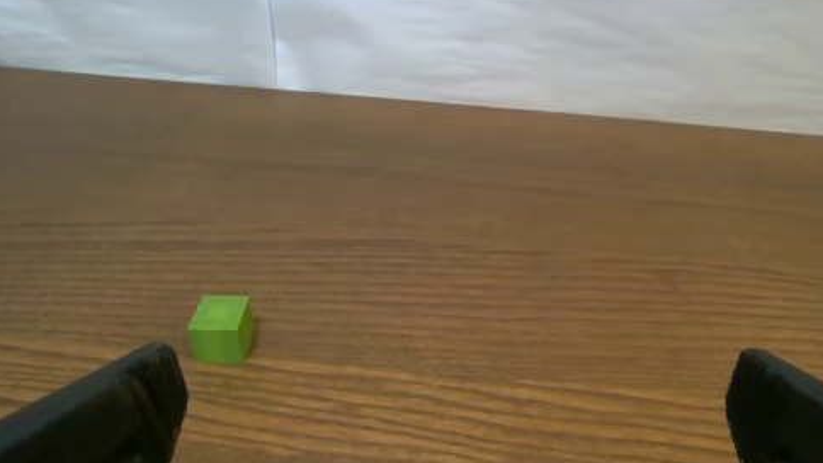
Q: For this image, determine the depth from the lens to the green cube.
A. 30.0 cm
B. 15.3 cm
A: A
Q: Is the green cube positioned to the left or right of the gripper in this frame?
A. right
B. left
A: B
